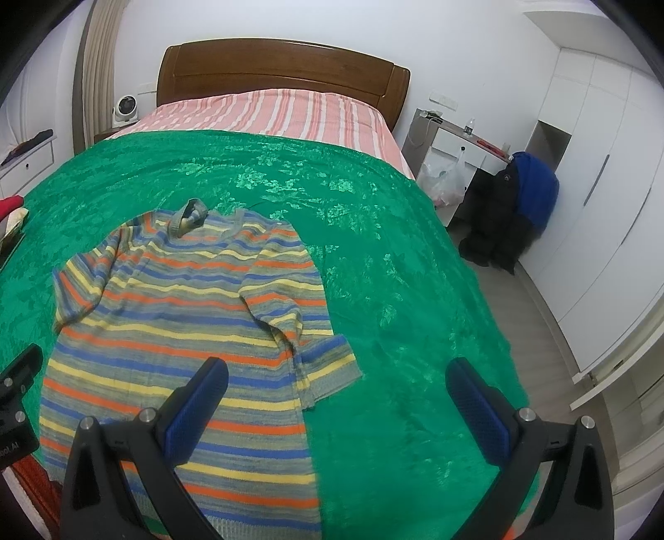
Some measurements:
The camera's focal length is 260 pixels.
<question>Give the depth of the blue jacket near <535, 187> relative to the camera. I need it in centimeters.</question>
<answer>It's 137.1 cm away.</answer>
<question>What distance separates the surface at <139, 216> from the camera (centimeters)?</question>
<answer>I'd estimate 38.2 cm.</answer>
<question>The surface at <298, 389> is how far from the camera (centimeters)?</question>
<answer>Around 25.7 cm.</answer>
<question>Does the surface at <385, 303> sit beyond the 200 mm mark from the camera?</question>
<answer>yes</answer>
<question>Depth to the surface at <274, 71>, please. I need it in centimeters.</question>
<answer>125.9 cm.</answer>
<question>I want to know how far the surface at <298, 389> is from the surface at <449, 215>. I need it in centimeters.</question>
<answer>Straight line: 190.5 cm.</answer>
